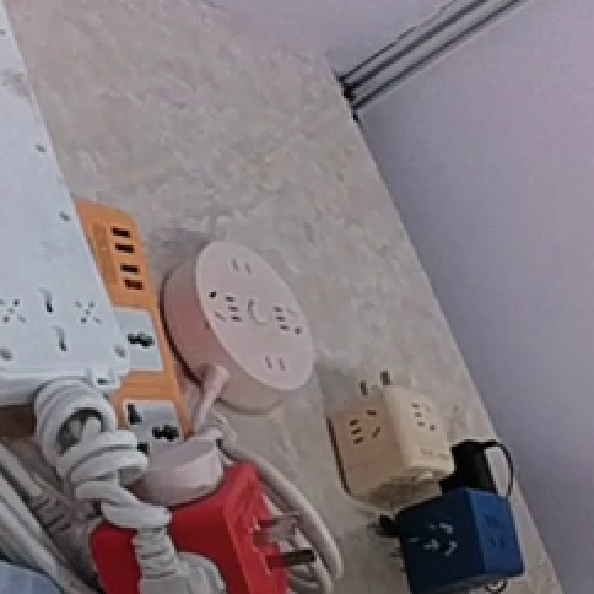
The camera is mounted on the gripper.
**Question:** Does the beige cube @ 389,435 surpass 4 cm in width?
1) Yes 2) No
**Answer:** 1) Yes

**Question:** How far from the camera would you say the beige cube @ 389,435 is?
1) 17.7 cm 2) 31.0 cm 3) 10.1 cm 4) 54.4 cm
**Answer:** 4) 54.4 cm

